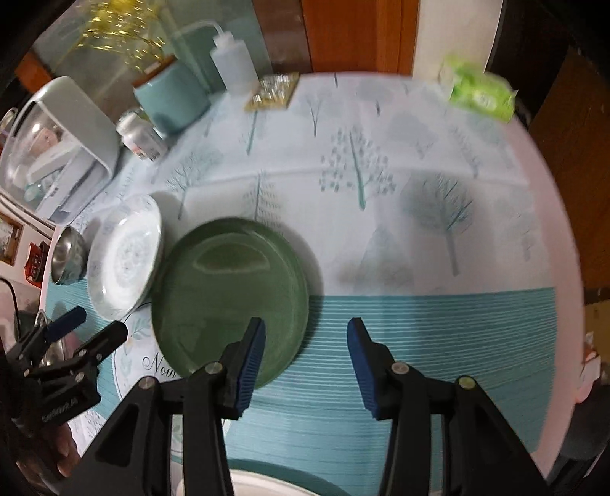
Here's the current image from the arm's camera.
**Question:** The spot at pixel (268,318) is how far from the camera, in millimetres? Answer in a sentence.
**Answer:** The camera sees the spot at pixel (268,318) at a depth of 207 mm.

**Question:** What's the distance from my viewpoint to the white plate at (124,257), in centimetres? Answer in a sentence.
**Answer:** The range from the camera to the white plate at (124,257) is 26.8 cm.

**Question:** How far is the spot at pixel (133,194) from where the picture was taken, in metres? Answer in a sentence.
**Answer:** Relative to the camera, the spot at pixel (133,194) sits at a depth of 0.304 m.

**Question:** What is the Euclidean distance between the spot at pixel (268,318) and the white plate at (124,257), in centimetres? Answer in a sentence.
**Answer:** The vector from the spot at pixel (268,318) to the white plate at (124,257) has a length of 24.8 cm.

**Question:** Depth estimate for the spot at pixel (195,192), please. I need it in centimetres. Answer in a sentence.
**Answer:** The depth of the spot at pixel (195,192) is 27.5 cm.

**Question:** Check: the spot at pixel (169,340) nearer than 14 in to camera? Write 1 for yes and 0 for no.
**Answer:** 1

